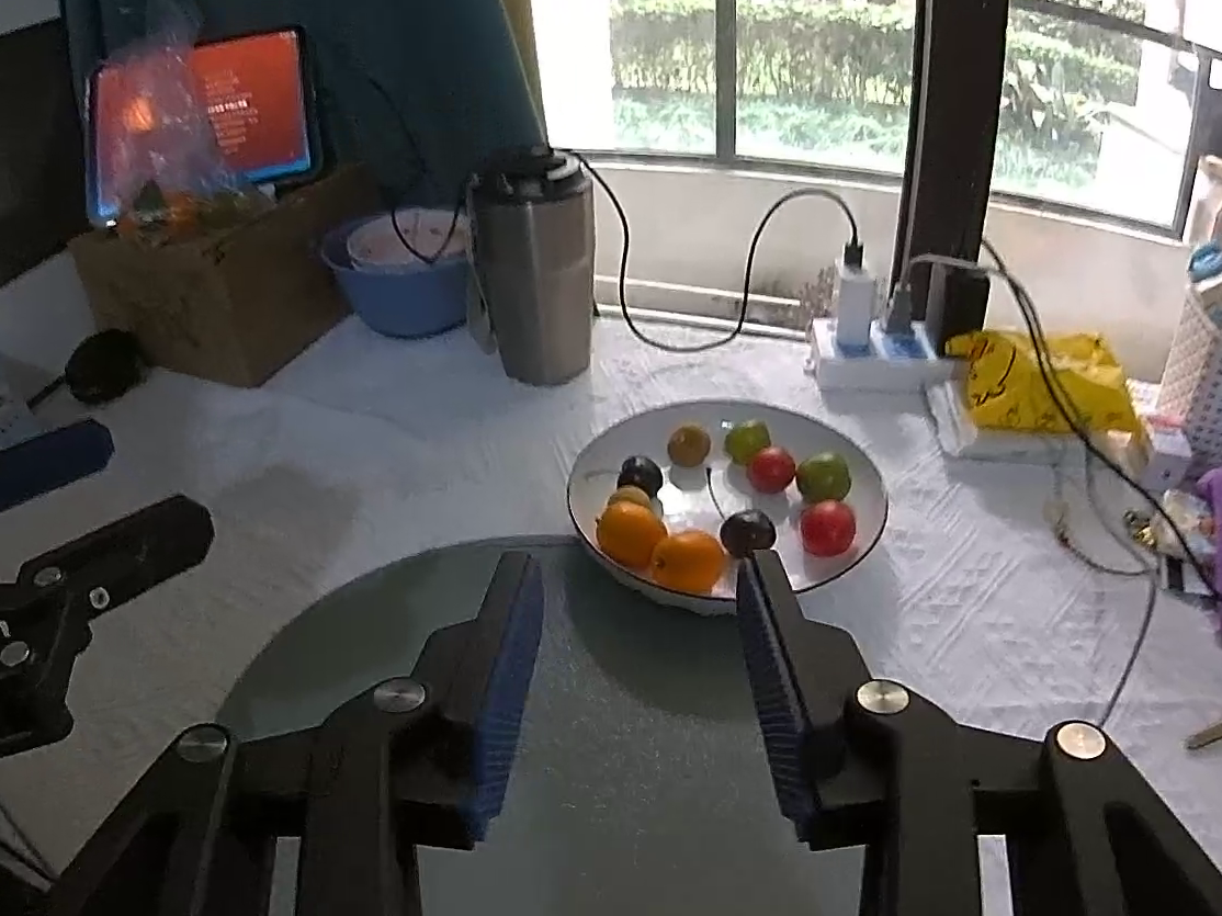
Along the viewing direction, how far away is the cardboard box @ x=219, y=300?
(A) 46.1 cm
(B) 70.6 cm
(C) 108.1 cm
(A)
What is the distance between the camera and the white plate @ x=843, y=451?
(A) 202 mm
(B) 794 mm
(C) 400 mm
(C)
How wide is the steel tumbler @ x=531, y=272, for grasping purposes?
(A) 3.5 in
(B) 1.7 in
(A)
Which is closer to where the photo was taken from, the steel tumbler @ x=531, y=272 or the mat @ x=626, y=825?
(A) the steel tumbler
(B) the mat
(B)
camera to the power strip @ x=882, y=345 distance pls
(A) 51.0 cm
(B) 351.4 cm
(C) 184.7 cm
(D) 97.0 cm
(A)
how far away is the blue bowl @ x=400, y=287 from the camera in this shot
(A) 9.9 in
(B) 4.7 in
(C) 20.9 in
(C)
